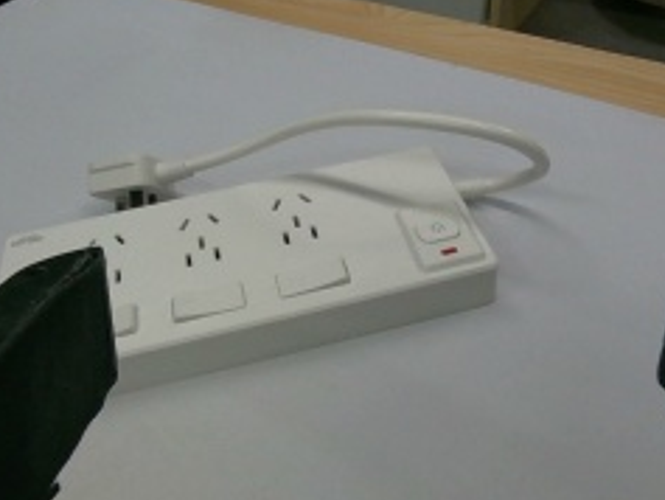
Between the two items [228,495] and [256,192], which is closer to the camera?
[228,495]

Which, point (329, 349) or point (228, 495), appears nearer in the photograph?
point (228, 495)

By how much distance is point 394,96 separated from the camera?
15.11 inches

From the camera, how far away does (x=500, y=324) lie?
0.26 metres

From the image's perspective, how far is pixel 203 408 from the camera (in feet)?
0.80

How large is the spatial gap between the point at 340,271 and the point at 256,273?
3.6cm

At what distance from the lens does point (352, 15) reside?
505 mm

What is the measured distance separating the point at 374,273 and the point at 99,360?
0.567 feet

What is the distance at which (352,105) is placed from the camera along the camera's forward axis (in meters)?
0.38

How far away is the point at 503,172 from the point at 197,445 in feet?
0.68

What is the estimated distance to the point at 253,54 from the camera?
0.43m

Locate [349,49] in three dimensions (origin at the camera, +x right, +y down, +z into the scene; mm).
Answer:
(12, -143, 428)

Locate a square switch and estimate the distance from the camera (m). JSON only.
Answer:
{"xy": [439, 237], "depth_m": 0.261}

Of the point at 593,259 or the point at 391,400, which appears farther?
the point at 593,259

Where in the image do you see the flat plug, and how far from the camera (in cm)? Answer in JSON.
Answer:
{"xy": [130, 183], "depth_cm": 29.5}

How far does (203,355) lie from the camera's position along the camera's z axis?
247mm

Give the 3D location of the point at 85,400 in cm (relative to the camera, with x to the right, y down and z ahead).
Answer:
(-3.4, 2.1, 8.4)

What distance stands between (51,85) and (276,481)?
1.107 ft

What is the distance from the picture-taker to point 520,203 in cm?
31.0
